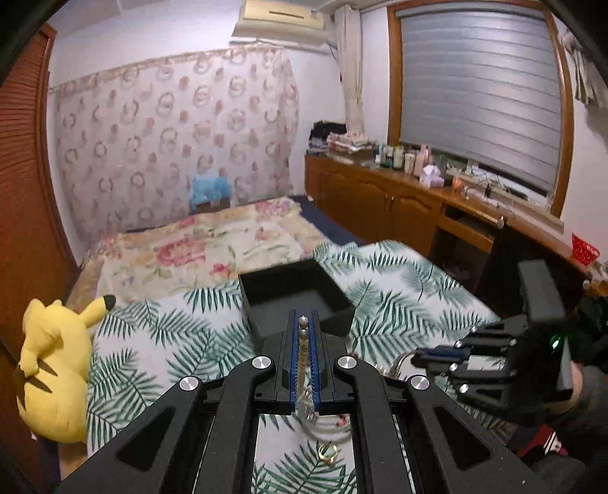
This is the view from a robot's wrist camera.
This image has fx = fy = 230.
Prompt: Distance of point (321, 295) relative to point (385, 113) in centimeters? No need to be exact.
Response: approximately 199 cm

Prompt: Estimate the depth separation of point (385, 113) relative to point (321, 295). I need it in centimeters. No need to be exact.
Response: approximately 131 cm

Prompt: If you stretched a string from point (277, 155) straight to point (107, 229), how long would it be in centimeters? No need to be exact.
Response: approximately 176 cm

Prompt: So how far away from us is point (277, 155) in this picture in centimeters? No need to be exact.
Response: approximately 206 cm

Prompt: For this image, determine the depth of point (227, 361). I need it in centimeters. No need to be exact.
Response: approximately 28 cm

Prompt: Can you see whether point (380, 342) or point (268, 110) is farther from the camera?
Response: point (268, 110)

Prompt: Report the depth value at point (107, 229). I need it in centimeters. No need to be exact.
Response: approximately 155 cm

